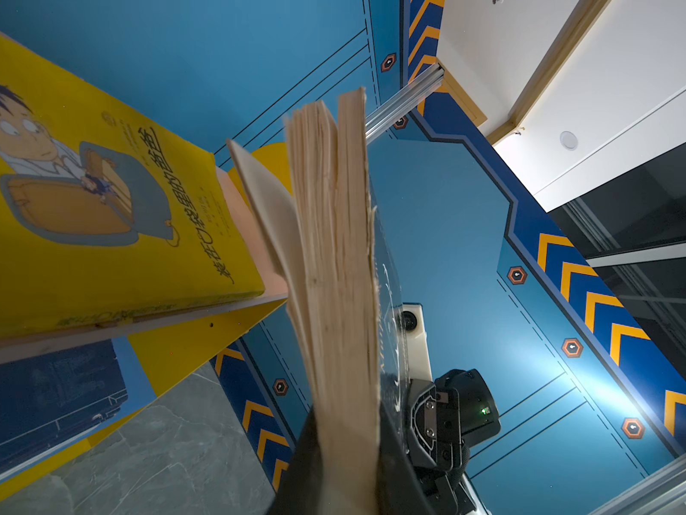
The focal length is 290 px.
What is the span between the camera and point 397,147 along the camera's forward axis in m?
0.81

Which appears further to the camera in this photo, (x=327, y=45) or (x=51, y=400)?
(x=327, y=45)

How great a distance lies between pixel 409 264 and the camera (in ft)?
2.54

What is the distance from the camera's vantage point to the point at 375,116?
0.79m

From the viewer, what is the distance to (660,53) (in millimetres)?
1215

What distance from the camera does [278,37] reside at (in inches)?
18.08

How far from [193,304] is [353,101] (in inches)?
6.08

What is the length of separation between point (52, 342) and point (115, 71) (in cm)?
40.2

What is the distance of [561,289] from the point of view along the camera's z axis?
69.3 cm

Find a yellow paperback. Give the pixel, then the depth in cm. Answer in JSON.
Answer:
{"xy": [80, 200], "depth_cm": 13.8}

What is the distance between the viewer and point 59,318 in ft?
0.36

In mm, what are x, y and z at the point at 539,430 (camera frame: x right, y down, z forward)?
(464, 380, 677)

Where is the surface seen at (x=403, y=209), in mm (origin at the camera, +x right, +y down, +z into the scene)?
(166, -124, 789)

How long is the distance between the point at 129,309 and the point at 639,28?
202.7cm

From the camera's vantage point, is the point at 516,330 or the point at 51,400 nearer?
the point at 51,400

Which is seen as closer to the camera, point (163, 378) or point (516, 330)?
point (163, 378)

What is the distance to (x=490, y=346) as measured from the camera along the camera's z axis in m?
0.71

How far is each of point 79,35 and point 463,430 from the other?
23.65 inches
